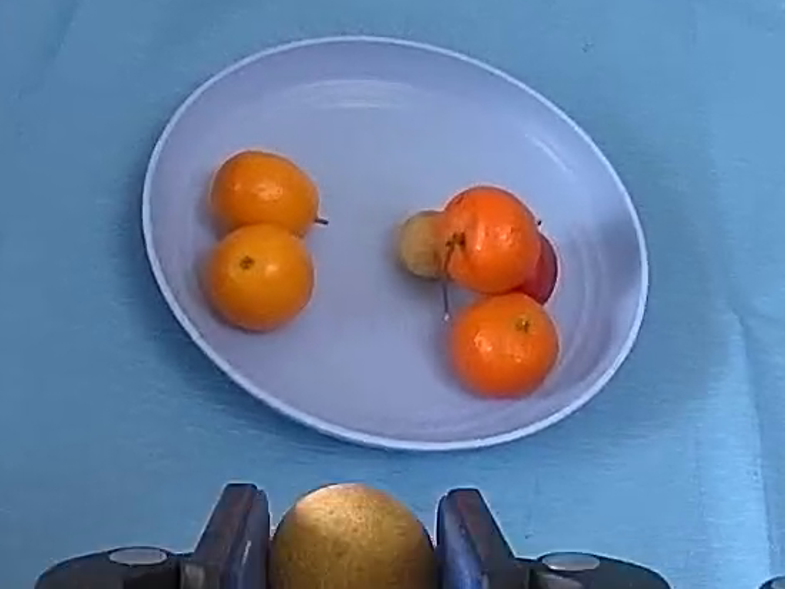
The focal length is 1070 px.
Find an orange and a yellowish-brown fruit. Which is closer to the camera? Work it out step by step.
Orange: pixel (257, 271), depth ≈ 35.9 cm
Yellowish-brown fruit: pixel (353, 561), depth ≈ 13.0 cm
Depths: 13.0 < 35.9
Answer: yellowish-brown fruit
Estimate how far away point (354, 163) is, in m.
0.428
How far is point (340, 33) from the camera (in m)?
0.482
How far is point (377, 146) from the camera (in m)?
0.435
